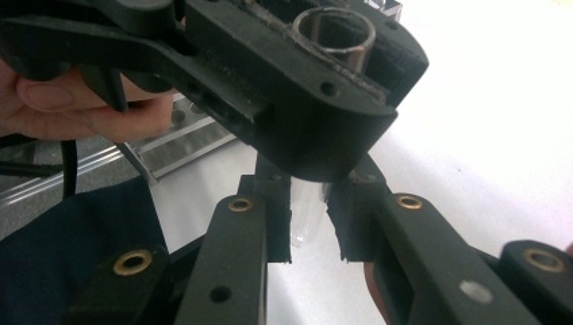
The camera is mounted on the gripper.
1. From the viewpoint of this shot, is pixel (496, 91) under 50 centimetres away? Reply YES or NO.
YES
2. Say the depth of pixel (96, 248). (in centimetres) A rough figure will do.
26 centimetres
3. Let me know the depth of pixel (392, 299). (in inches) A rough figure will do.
3 inches
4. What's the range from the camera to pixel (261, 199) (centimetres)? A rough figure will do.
8 centimetres
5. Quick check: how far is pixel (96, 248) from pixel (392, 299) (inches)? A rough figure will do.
11 inches
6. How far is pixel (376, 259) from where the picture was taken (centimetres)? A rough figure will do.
8 centimetres
